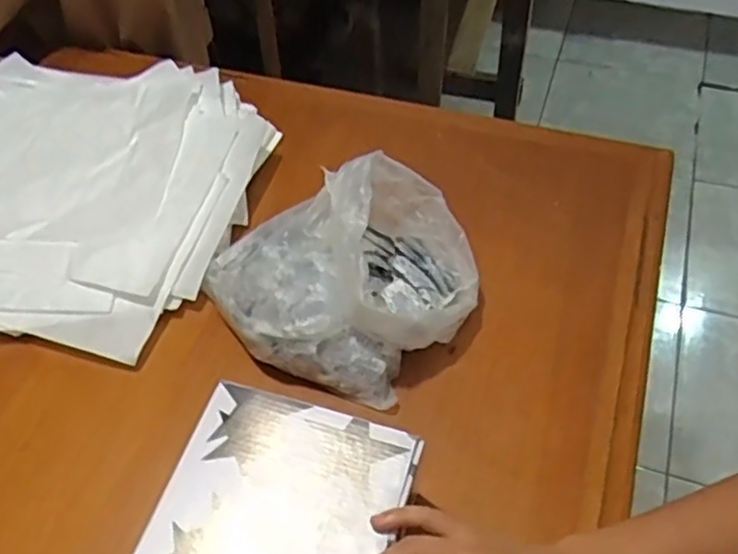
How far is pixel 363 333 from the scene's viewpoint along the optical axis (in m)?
0.56

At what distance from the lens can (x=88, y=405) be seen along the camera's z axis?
600 millimetres

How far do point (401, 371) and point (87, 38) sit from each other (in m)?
0.61

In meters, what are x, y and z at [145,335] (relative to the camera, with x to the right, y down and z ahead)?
(-0.200, 0.052, 0.623)

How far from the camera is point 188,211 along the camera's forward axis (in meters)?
0.68

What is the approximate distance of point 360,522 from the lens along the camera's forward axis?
0.43 m

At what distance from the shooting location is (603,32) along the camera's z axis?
1.90m

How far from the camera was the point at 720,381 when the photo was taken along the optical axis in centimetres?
137.6

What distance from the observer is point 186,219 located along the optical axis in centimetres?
67.6

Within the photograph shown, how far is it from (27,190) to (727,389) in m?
1.26

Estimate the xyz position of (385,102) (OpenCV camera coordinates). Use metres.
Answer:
(0.018, -0.202, 0.820)

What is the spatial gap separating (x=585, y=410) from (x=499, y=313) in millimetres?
113

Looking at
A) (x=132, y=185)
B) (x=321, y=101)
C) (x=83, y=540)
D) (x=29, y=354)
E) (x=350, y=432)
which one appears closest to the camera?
(x=350, y=432)

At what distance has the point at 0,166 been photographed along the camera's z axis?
73.2cm

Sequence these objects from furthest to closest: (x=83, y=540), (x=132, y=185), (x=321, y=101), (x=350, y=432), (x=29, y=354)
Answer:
(x=321, y=101) → (x=132, y=185) → (x=29, y=354) → (x=83, y=540) → (x=350, y=432)

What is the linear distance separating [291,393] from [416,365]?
11.1 centimetres

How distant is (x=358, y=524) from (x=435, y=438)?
148 mm

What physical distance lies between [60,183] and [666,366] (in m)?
1.15

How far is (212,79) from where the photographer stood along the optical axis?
2.621 ft

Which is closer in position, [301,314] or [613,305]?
[301,314]

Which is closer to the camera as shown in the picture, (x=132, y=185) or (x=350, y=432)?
(x=350, y=432)

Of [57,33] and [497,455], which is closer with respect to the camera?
[497,455]

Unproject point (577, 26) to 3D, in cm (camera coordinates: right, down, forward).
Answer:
(55.4, -66.8, 190.0)
